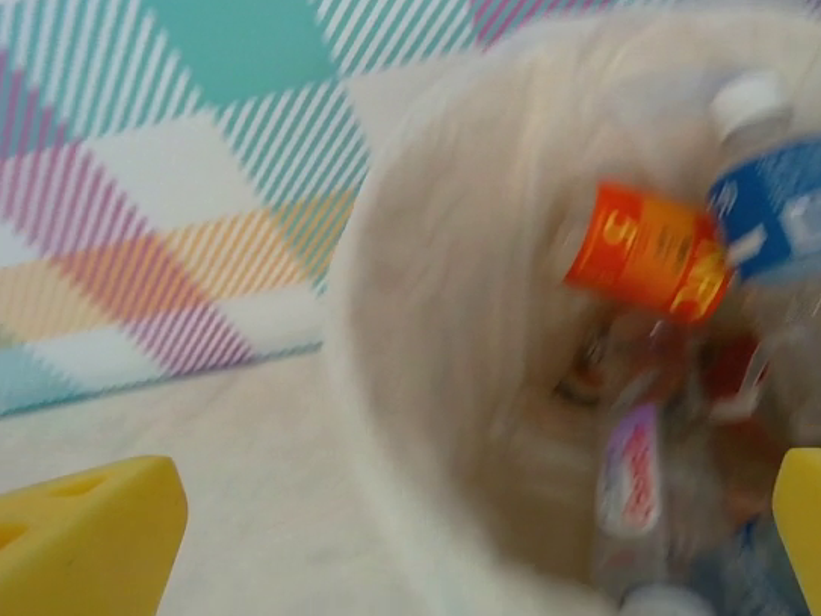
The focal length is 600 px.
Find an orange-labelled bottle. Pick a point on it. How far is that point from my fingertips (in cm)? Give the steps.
Where the fingertips would meet: at (477, 483), depth ≈ 9.3 cm
Orange-labelled bottle: at (644, 250), depth ≈ 28.9 cm
Forward = object depth − fingertip depth = 28.9 − 9.3 = 19.6 cm
Right of the fingertips ≈ 8.5 cm
Down from the fingertips ≈ -3.9 cm
Straight-line distance = √(forward² + right² + down²) = √(19.6² + 8.5² + (-3.9)²) = 21.7 cm
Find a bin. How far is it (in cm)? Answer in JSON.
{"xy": [430, 348], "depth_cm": 28.0}
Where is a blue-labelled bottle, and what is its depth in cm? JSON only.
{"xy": [793, 205], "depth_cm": 23.7}
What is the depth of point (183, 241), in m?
0.453
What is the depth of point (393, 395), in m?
0.191
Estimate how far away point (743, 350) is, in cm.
31.4
